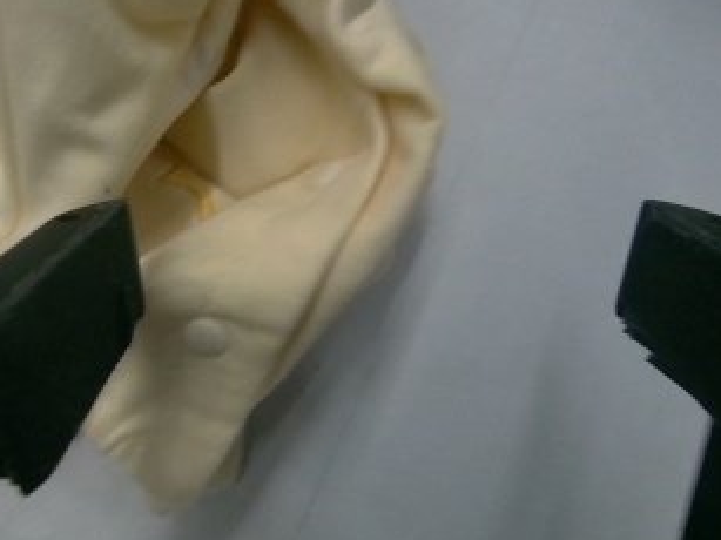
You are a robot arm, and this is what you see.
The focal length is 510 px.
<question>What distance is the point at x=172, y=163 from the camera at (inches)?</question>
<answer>4.8 inches.</answer>
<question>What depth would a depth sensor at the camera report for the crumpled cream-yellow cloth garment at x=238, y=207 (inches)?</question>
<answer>4.1 inches.</answer>
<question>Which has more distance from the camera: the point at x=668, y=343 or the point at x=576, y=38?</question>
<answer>The point at x=576, y=38.</answer>
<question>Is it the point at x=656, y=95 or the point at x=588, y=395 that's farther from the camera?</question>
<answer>The point at x=656, y=95.</answer>
